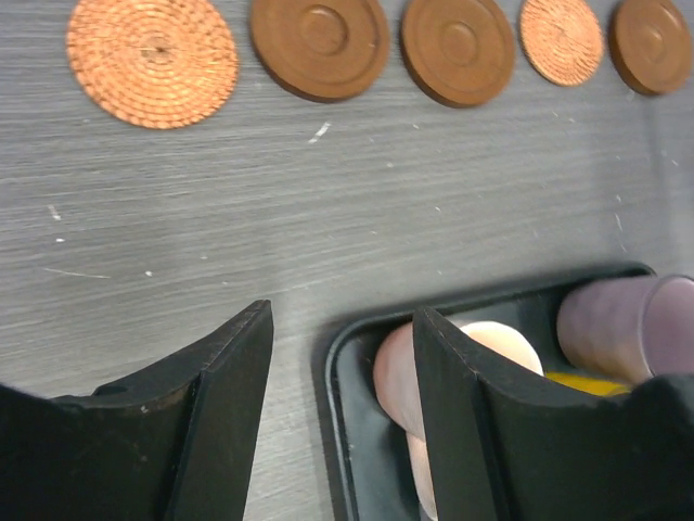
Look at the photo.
**Question:** Which is positioned farther from the gripper's fingertips, the black tray at <372, 458> or the woven coaster at <560, 29>?
**Answer:** woven coaster

**Question:** Would you say the ringed wooden coaster at <155, 60> is to the left of my fingertips?
**Answer:** Yes

**Question:** Considering only the image's vertical axis, to reach the ringed wooden coaster at <155, 60>, which way does the black tray at <372, 458> need to move?
**Answer:** up

**Question:** To bring the mauve cup to the ringed wooden coaster at <155, 60>, is the motion to the right or to the left in the image?
**Answer:** left

**Question:** Considering only the image's vertical axis, to reach the black tray at <372, 458>, which way does the mauve cup need to move?
**Answer:** down

